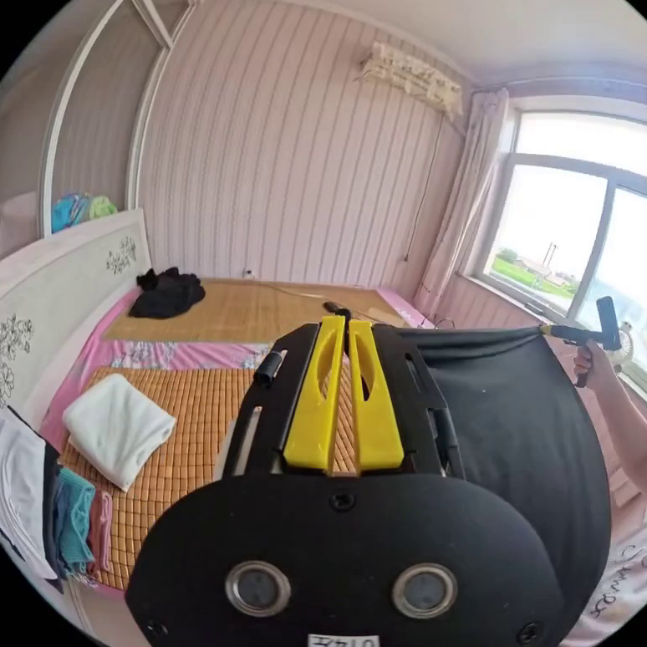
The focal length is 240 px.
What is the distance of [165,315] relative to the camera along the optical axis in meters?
1.18

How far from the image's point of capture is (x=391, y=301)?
2.04 metres

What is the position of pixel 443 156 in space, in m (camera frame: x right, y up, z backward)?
(1.114, 1.610, -1.724)

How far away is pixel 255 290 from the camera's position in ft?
5.66

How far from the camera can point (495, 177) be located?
1527 mm

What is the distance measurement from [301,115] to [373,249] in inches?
52.06

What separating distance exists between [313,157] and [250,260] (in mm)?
964

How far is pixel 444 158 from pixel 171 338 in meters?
2.62

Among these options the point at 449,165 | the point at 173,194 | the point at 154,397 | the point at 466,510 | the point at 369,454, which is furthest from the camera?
the point at 449,165

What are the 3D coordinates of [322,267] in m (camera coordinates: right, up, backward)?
(-0.016, 0.495, -2.074)

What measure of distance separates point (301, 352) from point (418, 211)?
2374 mm

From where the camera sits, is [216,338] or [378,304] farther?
[378,304]

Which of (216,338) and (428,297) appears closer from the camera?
(216,338)

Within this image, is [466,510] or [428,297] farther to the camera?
[428,297]

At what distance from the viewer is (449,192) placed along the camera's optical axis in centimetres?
193.8

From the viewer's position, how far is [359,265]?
2.16 metres

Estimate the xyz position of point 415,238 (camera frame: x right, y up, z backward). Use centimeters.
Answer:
(91.5, 85.3, -215.0)

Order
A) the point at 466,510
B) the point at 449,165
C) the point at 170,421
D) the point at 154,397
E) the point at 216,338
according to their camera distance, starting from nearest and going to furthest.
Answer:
1. the point at 466,510
2. the point at 170,421
3. the point at 154,397
4. the point at 216,338
5. the point at 449,165

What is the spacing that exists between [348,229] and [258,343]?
1.33 meters

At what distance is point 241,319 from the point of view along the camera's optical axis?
133.0cm

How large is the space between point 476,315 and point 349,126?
6.494 feet

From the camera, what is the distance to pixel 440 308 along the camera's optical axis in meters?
2.30

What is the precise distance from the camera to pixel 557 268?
1258 millimetres
